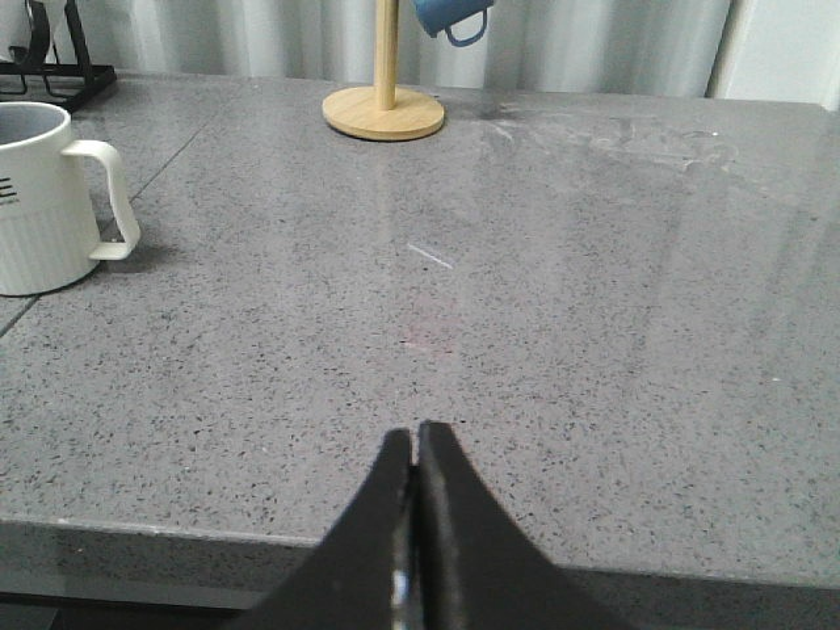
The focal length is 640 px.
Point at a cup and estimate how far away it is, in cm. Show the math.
Position in the image: (40, 197)
Endpoints: (70, 118), (70, 285)
Apparent size = 285 − 118 = 167 px
True size ≈ 10.2 cm
Depth = focal length × true size ÷ apparent size = 640 × 10.2 ÷ 167 = 39.1 cm
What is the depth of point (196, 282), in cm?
42.1
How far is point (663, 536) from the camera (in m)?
0.275
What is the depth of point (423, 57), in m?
0.797
